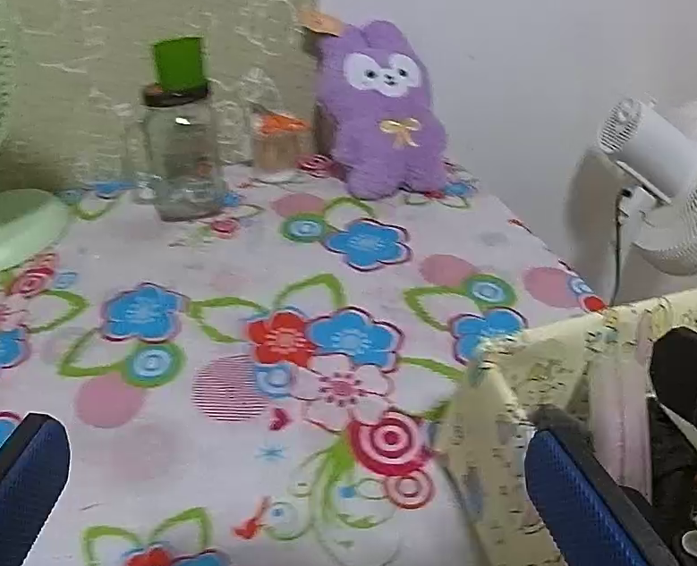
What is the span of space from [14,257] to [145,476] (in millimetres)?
319

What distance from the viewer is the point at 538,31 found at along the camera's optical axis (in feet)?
2.33

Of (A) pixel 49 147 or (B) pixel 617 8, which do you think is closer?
(A) pixel 49 147

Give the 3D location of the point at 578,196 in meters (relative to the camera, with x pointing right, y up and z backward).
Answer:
(0.407, 0.148, -0.903)

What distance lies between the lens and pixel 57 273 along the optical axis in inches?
18.76

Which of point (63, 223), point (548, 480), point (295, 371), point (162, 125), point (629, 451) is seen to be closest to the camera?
point (548, 480)

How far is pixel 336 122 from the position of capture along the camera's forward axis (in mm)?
608

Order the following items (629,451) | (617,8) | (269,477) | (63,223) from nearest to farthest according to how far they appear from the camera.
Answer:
(629,451) → (269,477) → (63,223) → (617,8)

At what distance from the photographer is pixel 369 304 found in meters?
0.45

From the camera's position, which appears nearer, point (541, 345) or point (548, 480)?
point (548, 480)

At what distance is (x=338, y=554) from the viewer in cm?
27.1

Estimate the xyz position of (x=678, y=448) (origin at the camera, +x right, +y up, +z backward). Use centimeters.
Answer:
(17.2, -8.6, -23.9)

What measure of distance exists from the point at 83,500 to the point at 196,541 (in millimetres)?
76

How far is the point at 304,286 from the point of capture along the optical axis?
46.9cm

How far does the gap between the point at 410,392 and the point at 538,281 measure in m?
0.19

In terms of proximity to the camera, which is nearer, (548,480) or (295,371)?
(548,480)

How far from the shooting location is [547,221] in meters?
0.91

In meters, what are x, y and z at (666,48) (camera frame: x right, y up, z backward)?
(0.569, 0.399, -0.788)

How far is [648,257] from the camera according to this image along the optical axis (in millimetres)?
764

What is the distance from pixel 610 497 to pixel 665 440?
0.681ft

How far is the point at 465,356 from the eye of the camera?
1.317 ft

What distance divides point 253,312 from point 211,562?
0.22 m

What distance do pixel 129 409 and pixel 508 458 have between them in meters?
0.25
